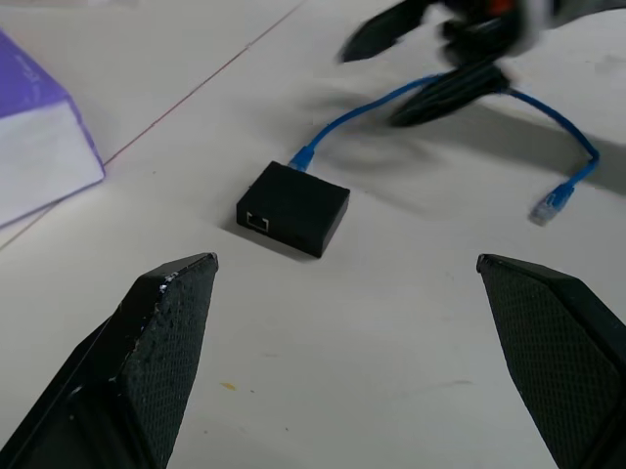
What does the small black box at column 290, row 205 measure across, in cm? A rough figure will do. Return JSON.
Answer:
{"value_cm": 5}
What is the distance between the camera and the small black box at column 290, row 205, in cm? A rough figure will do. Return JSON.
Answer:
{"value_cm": 22}
